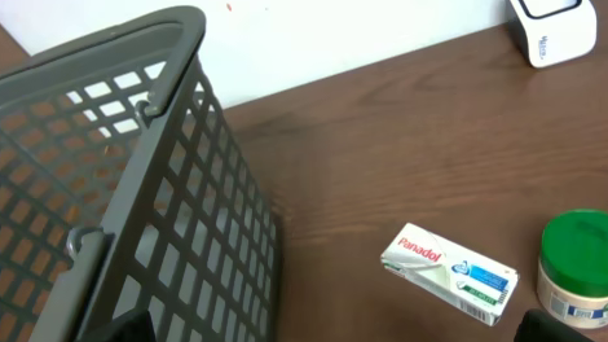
What's the end-to-end length of the white Panadol box at pixel (454, 272), in cm? 12.1 centimeters
the white Panadol box at pixel (454, 272), width
Answer in cm. 5.1 centimeters
hey which is further back, the white barcode scanner or the green-lidded jar the white barcode scanner
Please compute the straight-line distance between the white barcode scanner at pixel (553, 16) and the basket at pixel (31, 139). Answer in cm. 63.3 centimeters
